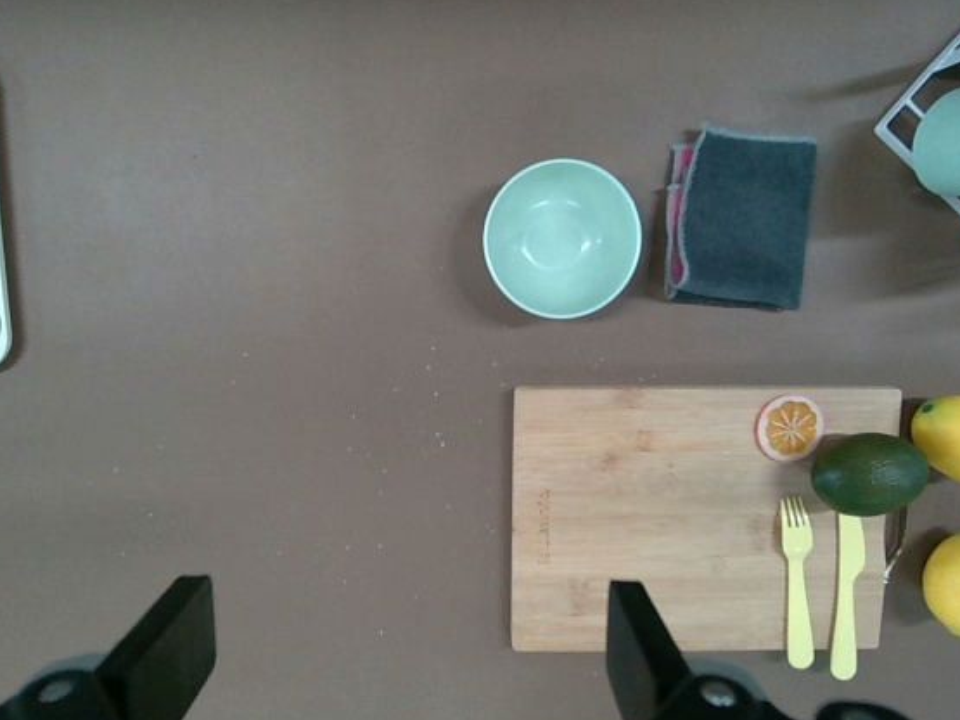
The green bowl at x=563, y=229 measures five inches across.
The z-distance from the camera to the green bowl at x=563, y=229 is twenty-two inches.
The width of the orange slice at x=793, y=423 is two inches.
